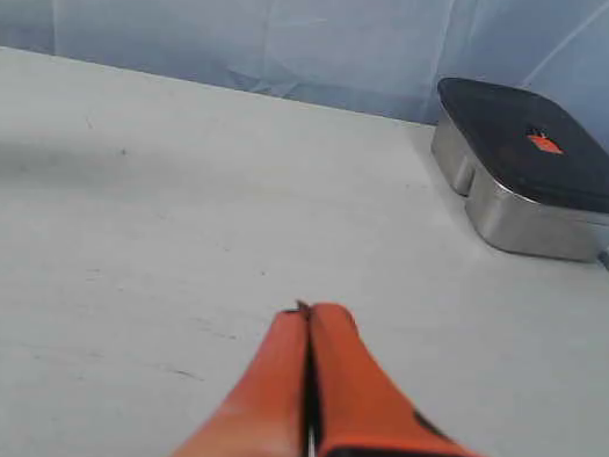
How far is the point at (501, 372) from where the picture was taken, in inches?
16.2
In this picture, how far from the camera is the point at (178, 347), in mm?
359
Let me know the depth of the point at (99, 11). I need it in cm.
65.8
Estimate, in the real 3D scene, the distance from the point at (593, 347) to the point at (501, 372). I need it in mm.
101
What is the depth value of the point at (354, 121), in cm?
69.9
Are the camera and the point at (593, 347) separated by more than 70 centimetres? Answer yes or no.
no
